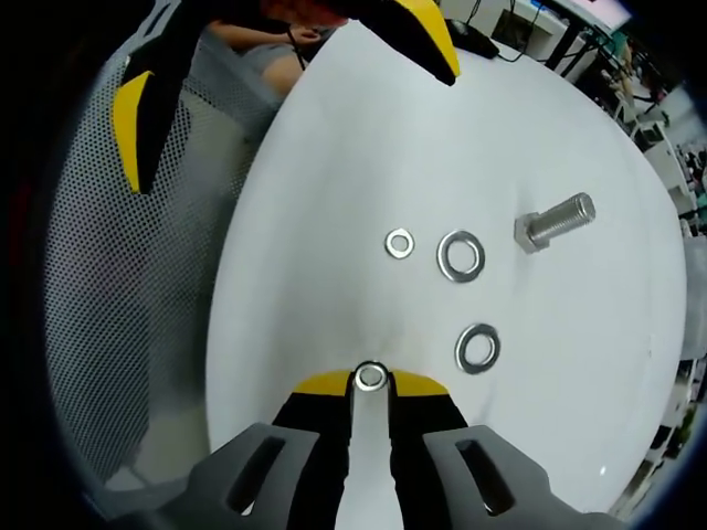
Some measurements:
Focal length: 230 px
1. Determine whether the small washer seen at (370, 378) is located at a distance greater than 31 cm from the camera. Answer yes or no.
No.
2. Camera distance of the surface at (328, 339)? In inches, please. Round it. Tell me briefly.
The surface at (328, 339) lies at roughly 6 in from the camera.
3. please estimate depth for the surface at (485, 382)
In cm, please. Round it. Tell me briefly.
Along the camera's viewing axis, the surface at (485, 382) is 14 cm out.
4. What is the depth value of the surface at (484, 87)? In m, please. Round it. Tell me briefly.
The distance between the lens and the surface at (484, 87) is 0.17 m.
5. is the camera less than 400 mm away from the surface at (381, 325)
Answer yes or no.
Yes.
